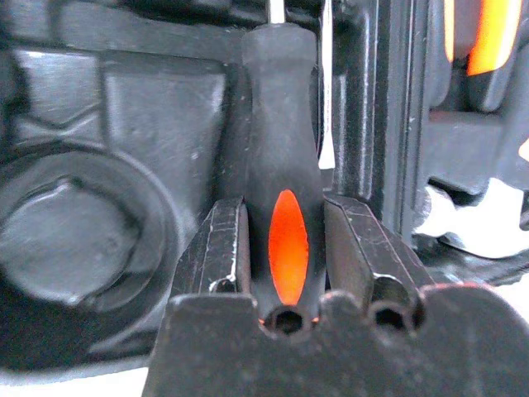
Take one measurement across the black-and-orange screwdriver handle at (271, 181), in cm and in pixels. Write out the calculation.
True size ≈ 2.3 cm
Endpoints: (245, 183), (320, 179)
Apparent size = √((320 − 245)² + (183 − 179)²) = 75 px
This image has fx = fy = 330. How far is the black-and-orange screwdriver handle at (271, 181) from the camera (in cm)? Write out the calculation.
Depth = focal length × true size ÷ apparent size = 330 × 2.3 ÷ 75 = 10.1 cm
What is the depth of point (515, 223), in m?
0.143
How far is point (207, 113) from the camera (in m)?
0.090
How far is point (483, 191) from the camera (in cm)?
13.3
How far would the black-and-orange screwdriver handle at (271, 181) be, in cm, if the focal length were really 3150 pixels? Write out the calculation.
Depth = focal length × true size ÷ apparent size = 3150 × 2.3 ÷ 75 = 96.6 cm
